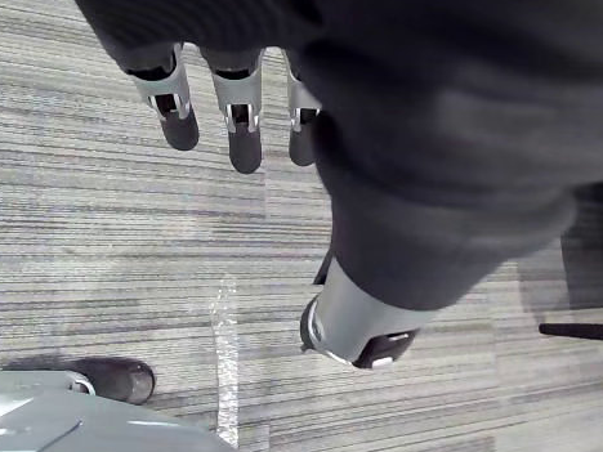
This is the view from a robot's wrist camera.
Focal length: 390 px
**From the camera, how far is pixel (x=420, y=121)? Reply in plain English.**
Estimated at 6.0 cm.

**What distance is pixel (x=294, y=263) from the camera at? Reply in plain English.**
Roughly 68.9 cm from the viewpoint.

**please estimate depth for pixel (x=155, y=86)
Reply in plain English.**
I'd estimate 13.1 cm.

